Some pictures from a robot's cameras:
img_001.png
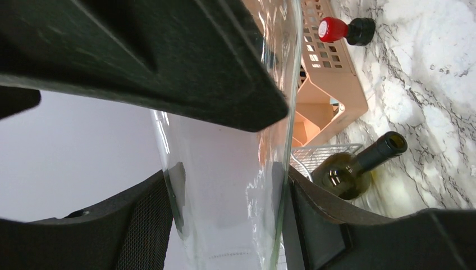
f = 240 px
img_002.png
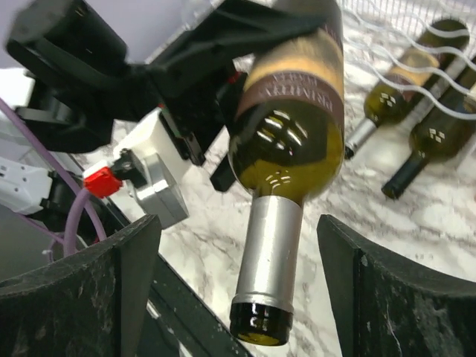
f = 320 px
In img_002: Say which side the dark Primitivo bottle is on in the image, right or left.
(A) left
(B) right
B
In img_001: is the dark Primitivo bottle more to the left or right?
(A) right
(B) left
A
